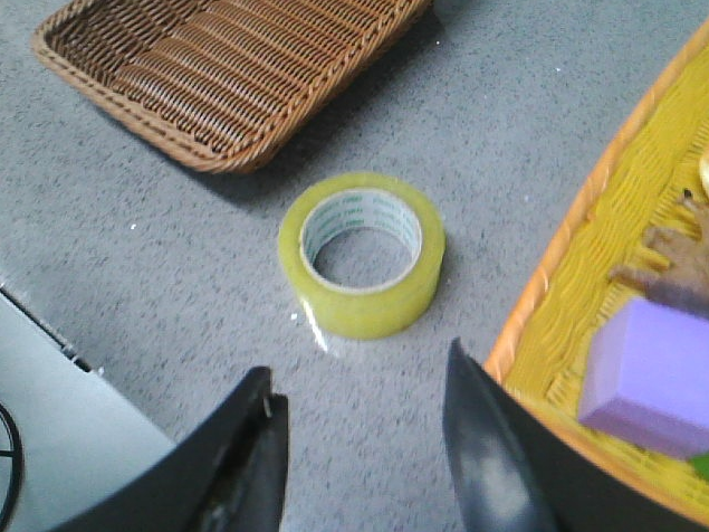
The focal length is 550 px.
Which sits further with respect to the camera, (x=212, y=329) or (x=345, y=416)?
(x=212, y=329)

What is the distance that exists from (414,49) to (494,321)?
277mm

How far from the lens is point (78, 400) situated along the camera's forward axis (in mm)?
1284

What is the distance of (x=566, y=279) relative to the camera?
33.3 centimetres

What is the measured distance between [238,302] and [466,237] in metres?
0.18

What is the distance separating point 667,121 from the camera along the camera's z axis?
39.5 cm

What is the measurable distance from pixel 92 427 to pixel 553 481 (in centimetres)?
137.3

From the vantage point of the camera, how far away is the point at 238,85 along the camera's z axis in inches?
19.09

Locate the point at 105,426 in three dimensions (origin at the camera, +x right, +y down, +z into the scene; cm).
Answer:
(-55.9, 35.9, 125.2)

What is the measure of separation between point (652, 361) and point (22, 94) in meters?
0.56

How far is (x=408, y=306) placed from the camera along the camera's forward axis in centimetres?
35.6

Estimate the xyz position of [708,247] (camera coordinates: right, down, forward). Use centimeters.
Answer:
(22.8, -1.2, 35.9)

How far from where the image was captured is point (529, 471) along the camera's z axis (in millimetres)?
73

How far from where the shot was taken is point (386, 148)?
1.513 feet

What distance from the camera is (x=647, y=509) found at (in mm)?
64

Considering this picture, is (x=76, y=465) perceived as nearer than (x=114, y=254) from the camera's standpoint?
No

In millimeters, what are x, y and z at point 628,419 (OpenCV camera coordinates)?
(143, 80, 293)

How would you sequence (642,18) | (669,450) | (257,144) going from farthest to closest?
(642,18), (257,144), (669,450)

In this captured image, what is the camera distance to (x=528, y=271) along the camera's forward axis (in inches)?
15.71

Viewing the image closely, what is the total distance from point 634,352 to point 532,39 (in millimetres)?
340

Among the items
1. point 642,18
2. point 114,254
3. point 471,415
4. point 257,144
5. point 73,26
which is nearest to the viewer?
point 471,415

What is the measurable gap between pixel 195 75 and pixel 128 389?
0.28m

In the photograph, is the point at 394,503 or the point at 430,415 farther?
the point at 430,415
